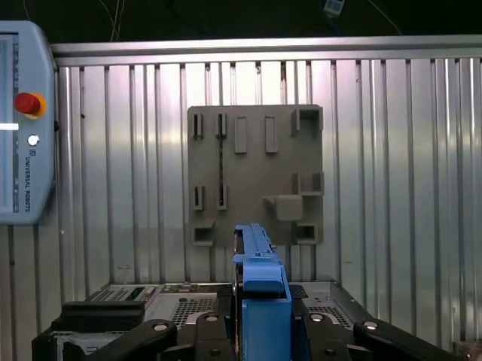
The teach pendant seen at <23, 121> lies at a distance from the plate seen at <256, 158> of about 34.6 cm.
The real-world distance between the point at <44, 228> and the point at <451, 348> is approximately 67.6 cm.
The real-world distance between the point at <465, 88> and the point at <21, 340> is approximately 81.5 cm.
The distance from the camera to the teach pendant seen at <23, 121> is 42.9 cm.
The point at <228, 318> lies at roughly 12.2 cm from the camera.
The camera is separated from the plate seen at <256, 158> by 46.1 cm.
